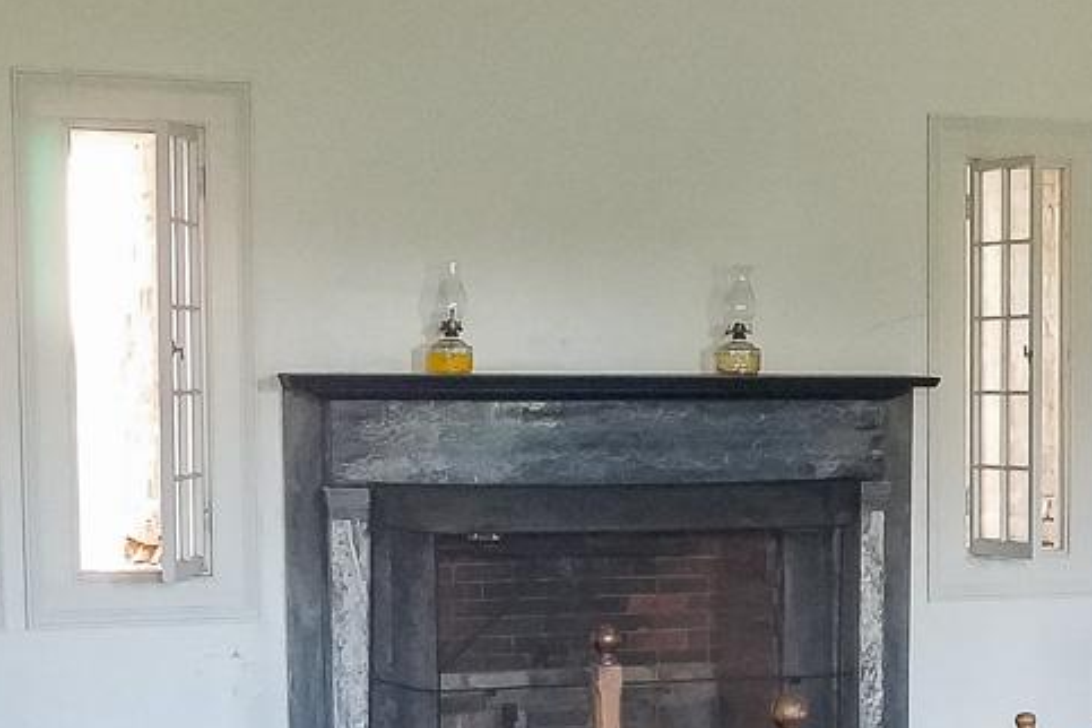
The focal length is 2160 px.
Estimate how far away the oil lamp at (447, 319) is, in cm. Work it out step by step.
Opposite edges: (448, 264), (447, 375)
Real size ≈ 36.4 cm
Size in pixels = √((448 - 447)² + (375 - 264)²) = 111 px
Depth = focal length · real size / size in pixels = 2160 · 36.4 / 111 = 708.3 cm
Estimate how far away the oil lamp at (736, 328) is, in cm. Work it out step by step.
Opposite edges: (736, 267), (736, 377)
Real size ≈ 37.8 cm
Size in pixels = 377 - 267 = 110 px
Depth = focal length · real size / size in pixels = 2160 · 37.8 / 110 = 742.3 cm
